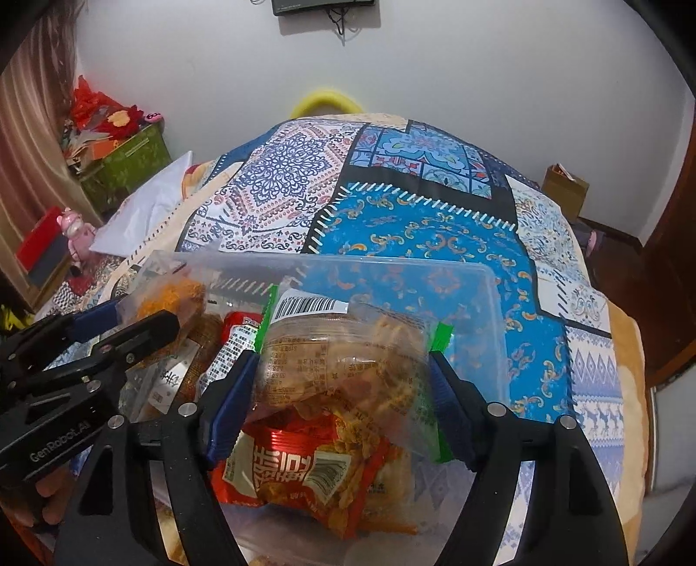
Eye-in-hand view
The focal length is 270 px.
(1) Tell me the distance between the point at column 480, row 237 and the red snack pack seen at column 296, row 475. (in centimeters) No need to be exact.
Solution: 26 centimeters
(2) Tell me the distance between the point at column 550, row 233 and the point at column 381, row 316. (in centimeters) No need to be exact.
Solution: 31 centimeters
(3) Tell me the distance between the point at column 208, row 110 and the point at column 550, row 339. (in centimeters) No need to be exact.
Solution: 154 centimeters
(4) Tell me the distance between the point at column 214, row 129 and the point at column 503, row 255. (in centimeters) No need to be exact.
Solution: 147 centimeters
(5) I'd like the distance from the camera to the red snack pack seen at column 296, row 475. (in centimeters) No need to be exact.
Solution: 10 centimeters
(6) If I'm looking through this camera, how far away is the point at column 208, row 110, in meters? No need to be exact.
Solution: 1.03 meters
